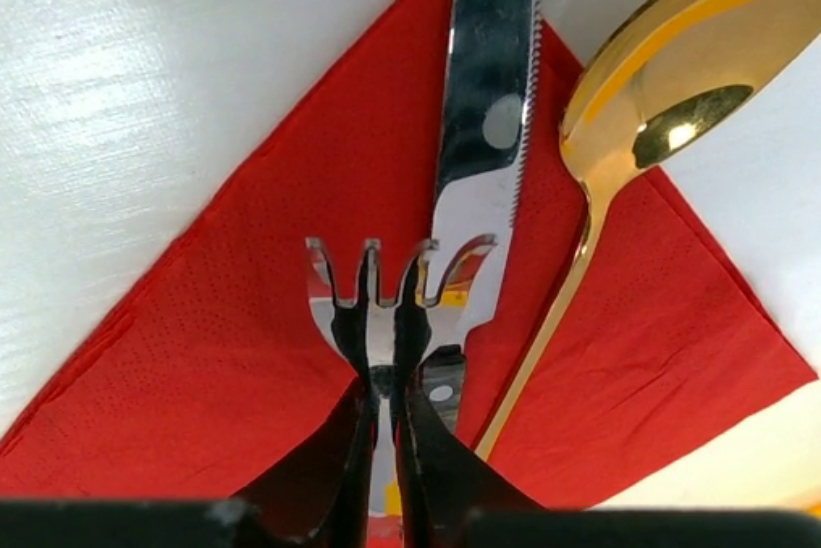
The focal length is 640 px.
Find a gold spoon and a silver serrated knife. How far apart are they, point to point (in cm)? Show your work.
Gold spoon: pixel (698, 50), depth ~ 9.1 cm
Silver serrated knife: pixel (493, 37), depth ~ 9.7 cm
Gap across the image ~ 2.9 cm
Depth gap = 9.7 - 9.1 = 0.6 cm
Total distance = sqrt(gap across the image**2 + depth gap**2) = sqrt(2.9**2 + 0.6**2) = 3.0 cm
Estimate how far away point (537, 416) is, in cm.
19.1
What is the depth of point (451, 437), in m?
0.102
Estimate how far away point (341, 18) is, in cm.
9.4
